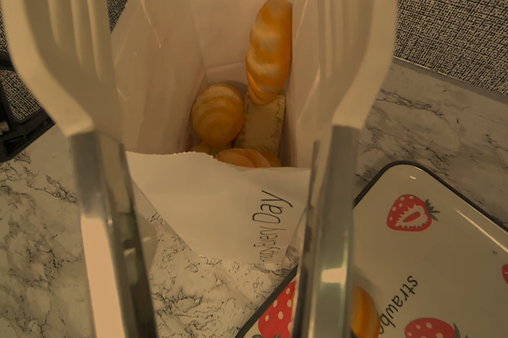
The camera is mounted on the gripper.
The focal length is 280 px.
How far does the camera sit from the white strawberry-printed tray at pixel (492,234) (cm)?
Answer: ~35.5cm
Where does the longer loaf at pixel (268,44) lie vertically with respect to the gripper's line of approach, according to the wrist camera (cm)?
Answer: up: 4.2cm
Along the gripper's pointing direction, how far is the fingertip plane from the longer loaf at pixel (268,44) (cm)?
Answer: ~23.5cm
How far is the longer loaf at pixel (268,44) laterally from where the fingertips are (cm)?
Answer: right: 4.5cm
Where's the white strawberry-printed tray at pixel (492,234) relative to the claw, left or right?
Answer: right
